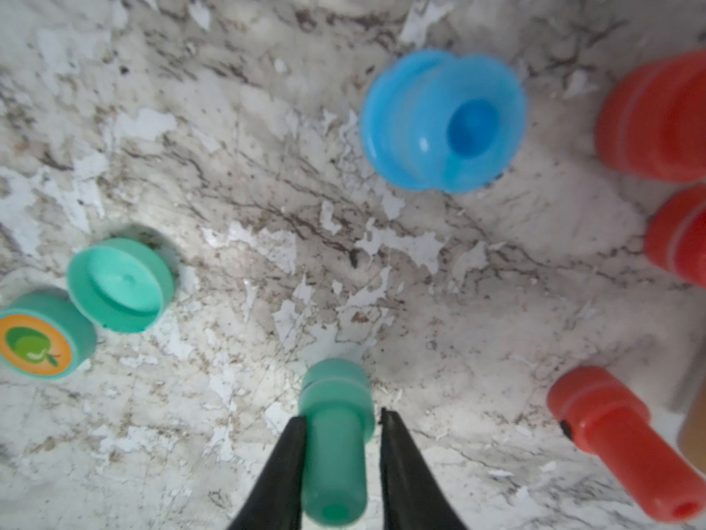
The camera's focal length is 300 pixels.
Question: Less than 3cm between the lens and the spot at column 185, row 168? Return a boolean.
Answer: false

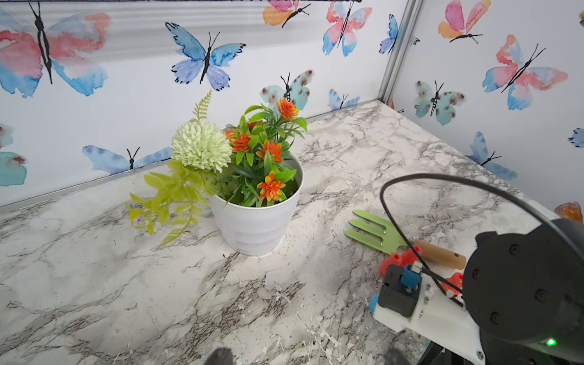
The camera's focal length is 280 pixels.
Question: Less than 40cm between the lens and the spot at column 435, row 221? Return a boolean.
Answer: false

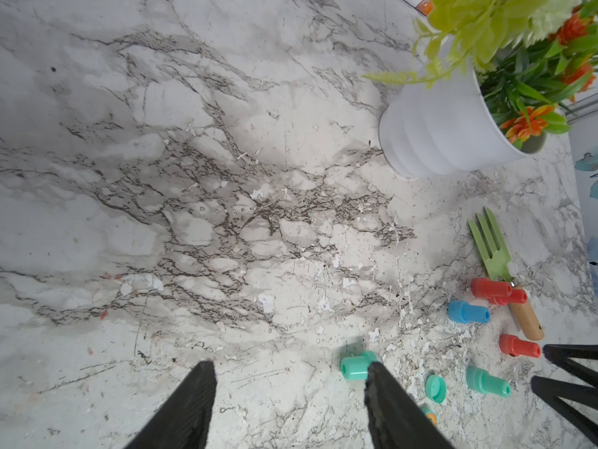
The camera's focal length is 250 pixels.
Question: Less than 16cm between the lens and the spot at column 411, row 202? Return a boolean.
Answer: false

